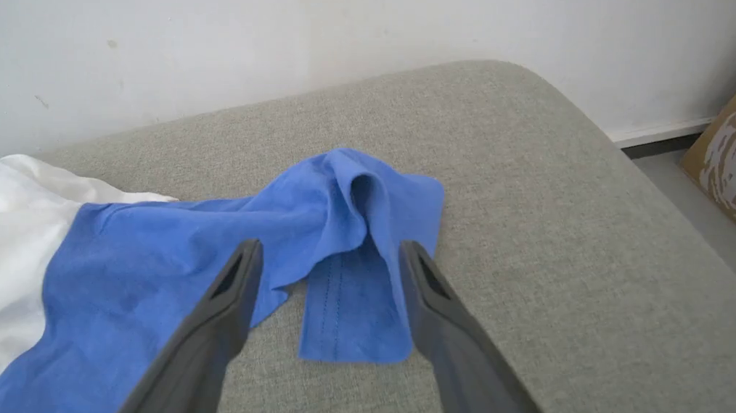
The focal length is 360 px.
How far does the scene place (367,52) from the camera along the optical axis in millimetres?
471

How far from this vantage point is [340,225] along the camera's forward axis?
18.4 cm

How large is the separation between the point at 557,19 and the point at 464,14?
0.450ft

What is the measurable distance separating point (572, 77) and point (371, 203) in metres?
0.545

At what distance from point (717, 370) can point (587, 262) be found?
0.080 meters

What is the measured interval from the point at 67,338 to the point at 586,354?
11.49 inches

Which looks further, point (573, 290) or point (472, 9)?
point (472, 9)

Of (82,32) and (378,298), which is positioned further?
(82,32)

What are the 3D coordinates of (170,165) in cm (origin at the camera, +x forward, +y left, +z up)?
(31.3, 18.2, 3.8)

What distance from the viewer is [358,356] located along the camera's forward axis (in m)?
0.194

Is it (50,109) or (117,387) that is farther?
(50,109)

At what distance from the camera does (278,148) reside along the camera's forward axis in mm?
317

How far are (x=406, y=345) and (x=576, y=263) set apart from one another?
120mm

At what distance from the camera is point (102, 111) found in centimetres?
44.1

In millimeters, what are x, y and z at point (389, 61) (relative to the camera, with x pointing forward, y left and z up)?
(489, -28, 197)

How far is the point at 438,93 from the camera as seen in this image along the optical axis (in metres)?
0.361

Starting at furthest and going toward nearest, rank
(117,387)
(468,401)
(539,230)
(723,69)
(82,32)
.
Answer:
(723,69) → (82,32) → (539,230) → (117,387) → (468,401)

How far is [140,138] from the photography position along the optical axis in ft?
1.162

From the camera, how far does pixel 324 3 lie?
1.348ft

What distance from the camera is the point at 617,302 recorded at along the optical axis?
21.7cm

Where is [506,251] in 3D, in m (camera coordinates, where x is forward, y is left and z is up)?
(0.235, -0.086, -0.028)

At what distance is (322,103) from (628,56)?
51.0cm

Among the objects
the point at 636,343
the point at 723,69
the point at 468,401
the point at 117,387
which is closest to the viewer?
the point at 468,401
